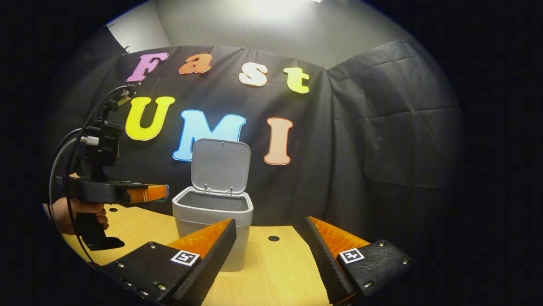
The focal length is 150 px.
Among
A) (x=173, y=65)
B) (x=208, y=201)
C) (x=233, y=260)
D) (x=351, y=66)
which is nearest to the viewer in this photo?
(x=233, y=260)

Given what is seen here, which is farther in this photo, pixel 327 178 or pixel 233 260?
pixel 327 178

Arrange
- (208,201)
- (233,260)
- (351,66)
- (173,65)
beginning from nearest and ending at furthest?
(233,260)
(208,201)
(173,65)
(351,66)

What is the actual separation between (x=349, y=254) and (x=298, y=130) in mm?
840

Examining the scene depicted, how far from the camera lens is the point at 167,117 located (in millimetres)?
608

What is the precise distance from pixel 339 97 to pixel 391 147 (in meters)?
0.542

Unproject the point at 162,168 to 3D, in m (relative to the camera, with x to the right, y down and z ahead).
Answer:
(-0.552, 0.083, 0.586)

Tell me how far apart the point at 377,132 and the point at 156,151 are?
1.184 meters

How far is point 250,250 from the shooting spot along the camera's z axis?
47.7 cm

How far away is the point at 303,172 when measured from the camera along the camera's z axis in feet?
2.759

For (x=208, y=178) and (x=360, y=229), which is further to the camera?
(x=360, y=229)

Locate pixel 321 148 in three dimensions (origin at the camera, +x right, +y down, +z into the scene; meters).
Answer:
(0.312, -0.030, 0.867)

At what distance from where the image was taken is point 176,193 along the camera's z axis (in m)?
0.605

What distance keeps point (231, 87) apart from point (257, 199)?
2.391 feet

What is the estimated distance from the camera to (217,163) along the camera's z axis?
45.7cm

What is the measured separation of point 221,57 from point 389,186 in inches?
52.66

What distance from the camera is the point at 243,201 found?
0.474 meters

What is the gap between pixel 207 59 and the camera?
70.8cm

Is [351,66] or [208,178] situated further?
[351,66]

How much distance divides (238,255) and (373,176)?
74.9 centimetres

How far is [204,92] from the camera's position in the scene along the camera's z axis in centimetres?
69.2

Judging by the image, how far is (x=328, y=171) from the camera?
0.857 meters

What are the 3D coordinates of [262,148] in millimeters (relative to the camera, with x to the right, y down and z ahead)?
(-45, -28, 781)
